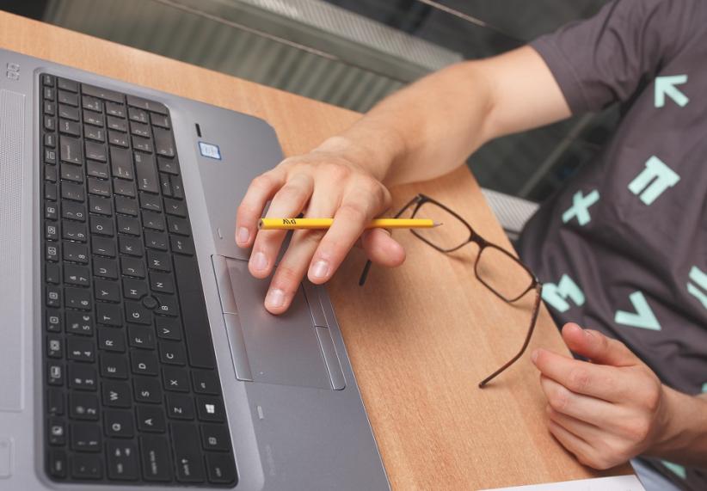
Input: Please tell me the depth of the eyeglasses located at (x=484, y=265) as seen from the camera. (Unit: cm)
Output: 93.2cm
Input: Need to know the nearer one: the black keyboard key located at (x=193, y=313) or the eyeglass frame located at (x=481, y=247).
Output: the black keyboard key
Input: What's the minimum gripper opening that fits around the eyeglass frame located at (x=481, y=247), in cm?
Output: 15.2cm
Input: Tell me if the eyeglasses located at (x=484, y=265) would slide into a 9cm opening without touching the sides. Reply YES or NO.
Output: NO
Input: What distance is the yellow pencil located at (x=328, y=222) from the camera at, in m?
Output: 0.772m
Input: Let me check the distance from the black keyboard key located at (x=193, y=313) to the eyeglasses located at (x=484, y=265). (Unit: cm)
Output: 30.8cm
